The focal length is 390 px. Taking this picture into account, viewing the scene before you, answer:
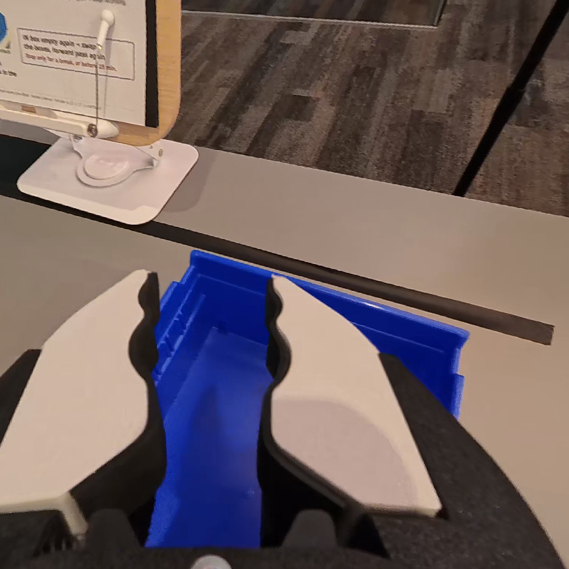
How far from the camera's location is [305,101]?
1983mm

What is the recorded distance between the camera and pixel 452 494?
67 mm

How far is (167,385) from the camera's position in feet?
1.040

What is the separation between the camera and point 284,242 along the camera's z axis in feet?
1.540

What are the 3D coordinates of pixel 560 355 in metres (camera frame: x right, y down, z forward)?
(0.240, 0.068, 0.405)

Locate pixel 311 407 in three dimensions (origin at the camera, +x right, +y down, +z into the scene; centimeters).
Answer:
(0.4, 2.5, 7.9)

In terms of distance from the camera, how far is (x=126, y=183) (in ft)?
1.675

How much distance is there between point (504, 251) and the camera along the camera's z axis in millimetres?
478

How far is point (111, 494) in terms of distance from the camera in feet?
0.194

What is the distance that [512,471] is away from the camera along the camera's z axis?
33.8 cm

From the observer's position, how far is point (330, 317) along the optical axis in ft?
0.353

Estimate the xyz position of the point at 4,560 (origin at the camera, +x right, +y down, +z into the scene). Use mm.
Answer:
(-38, 38, 45)
